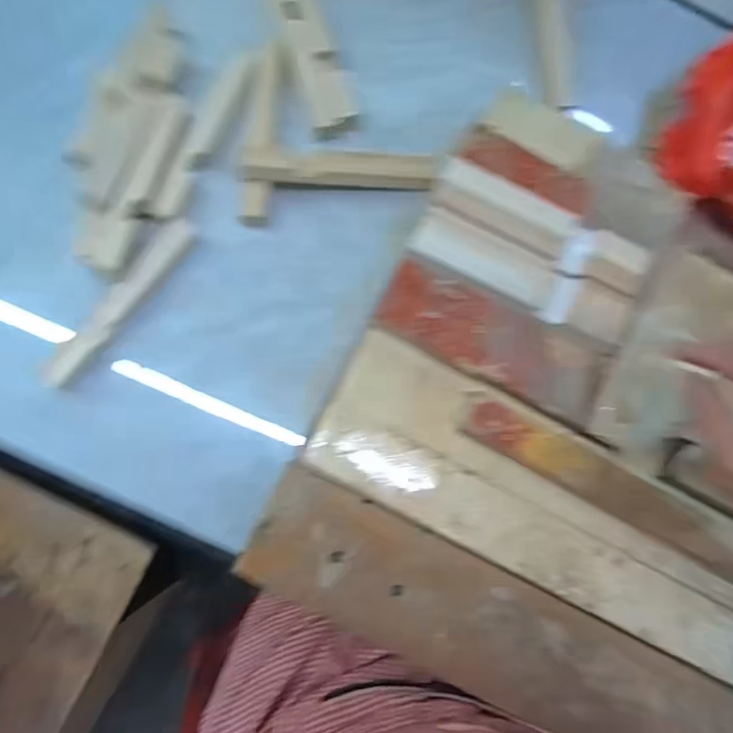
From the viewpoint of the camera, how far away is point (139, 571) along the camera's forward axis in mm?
570

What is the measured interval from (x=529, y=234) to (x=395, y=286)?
0.312 ft

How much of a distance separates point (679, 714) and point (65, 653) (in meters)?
0.589

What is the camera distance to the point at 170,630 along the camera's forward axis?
3.263 ft

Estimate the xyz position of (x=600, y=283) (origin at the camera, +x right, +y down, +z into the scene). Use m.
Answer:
(0.155, -0.053, 0.359)

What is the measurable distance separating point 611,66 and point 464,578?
1.640 ft

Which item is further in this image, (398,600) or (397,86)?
(397,86)

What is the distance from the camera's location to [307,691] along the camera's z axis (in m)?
0.353

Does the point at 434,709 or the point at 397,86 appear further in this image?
the point at 397,86

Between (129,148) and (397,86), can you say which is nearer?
(129,148)

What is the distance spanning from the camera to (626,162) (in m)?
0.420

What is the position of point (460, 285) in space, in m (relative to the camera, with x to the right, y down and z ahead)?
(0.062, -0.052, 0.356)

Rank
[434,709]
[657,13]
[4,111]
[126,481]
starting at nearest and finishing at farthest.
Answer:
[434,709] < [126,481] < [4,111] < [657,13]

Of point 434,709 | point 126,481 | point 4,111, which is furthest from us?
point 4,111

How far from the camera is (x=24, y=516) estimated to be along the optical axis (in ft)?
1.850

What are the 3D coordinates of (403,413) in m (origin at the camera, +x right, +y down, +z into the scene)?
(0.025, 0.034, 0.359)

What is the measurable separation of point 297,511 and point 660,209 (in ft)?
1.117

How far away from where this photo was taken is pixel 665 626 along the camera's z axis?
1.163ft

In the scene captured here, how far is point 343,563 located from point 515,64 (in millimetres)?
434

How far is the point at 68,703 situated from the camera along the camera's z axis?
54.4 centimetres

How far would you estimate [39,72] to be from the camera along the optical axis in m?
0.464

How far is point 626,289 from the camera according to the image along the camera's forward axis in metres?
0.359

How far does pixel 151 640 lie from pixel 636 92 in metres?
1.129
